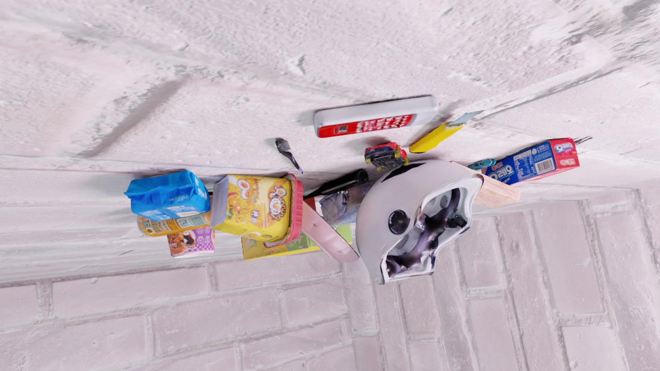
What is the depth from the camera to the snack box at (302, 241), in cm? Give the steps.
Edge pixels: (242, 249), (352, 235)
True size parallel to the image plane ≈ 25.5 cm
Size in the image = √((352 − 242)² + (249 − 235)²) = 111 px
Focal length ≈ 470 px
Distance = focal length × true size ÷ size in the image = 470 × 25.5 ÷ 111 = 108.0 cm
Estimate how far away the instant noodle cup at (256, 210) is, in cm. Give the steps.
Edge pixels: (211, 210), (302, 210)
True size parallel to the image plane ≈ 14.7 cm
Size in the image = 302 − 211 = 91 px
Distance = focal length × true size ÷ size in the image = 470 × 14.7 ÷ 91 = 75.9 cm
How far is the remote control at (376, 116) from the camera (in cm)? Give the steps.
Edge pixels: (314, 125), (438, 107)
True size parallel to the image plane ≈ 13.8 cm
Size in the image = √((438 − 314)² + (125 − 107)²) = 125 px
Distance = focal length × true size ÷ size in the image = 470 × 13.8 ÷ 125 = 51.9 cm
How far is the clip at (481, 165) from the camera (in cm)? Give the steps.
Edge pixels: (469, 168), (496, 160)
True size parallel to the image plane ≈ 5.4 cm
Size in the image = √((496 − 469)² + (168 − 160)²) = 28 px
Distance = focal length × true size ÷ size in the image = 470 × 5.4 ÷ 28 = 90.6 cm
